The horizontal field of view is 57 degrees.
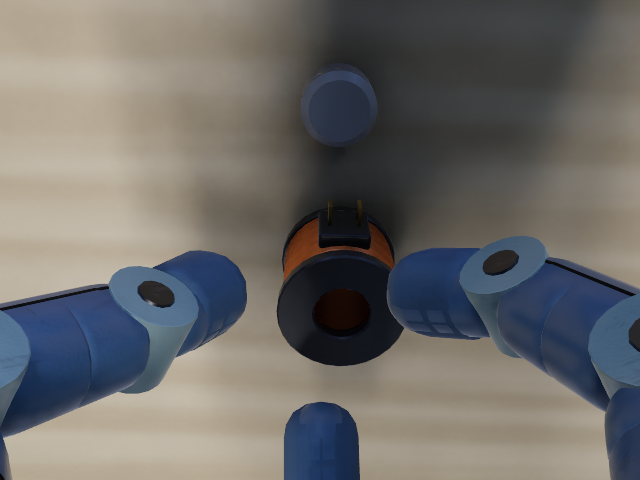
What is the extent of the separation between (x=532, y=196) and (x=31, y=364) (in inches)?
5.73

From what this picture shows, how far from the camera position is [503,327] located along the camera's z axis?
0.098m

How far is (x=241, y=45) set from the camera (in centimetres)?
15.7

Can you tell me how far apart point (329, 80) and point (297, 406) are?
12.0cm

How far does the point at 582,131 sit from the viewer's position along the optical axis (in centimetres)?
16.8

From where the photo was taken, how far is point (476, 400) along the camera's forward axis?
21.1 cm

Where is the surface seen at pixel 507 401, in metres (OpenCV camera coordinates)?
(0.068, 0.058, 0.212)

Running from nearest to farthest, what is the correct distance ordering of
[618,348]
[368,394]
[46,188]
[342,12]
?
[618,348], [342,12], [46,188], [368,394]

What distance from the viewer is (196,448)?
0.220 m

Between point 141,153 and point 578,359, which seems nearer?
point 578,359

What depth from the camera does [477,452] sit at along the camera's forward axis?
0.222 m

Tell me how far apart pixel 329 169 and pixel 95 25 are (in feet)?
0.242

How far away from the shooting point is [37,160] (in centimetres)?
17.1

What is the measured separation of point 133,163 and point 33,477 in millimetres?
139

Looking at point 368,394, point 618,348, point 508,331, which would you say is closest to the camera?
point 618,348

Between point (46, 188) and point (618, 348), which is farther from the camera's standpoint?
point (46, 188)

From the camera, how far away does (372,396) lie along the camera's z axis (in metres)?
0.210

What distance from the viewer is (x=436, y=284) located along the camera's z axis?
0.112 metres

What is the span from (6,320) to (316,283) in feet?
0.273

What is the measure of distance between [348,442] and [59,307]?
76 mm

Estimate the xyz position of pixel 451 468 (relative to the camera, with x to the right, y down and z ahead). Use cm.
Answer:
(5.1, 8.8, 22.6)

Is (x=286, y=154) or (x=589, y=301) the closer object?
(x=589, y=301)

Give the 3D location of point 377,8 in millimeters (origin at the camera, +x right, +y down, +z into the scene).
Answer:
(15, -61, 153)
